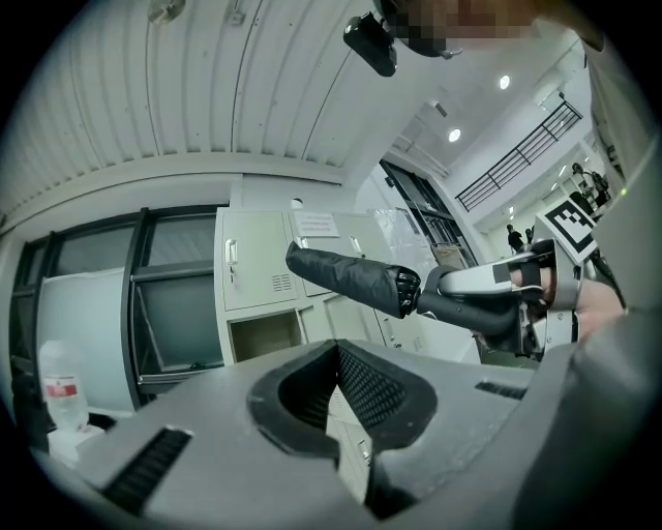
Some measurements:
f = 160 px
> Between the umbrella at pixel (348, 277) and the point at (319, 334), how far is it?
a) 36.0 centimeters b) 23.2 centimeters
a) 36.0 centimeters
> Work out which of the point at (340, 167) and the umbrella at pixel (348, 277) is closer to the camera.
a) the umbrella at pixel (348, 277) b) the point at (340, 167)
a) the umbrella at pixel (348, 277)
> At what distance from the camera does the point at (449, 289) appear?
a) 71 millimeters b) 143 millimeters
b) 143 millimeters
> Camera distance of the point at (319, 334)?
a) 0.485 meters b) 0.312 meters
a) 0.485 meters
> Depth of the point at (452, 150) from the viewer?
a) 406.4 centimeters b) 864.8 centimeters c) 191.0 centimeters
a) 406.4 centimeters
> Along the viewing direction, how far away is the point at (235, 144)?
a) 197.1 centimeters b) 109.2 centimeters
b) 109.2 centimeters
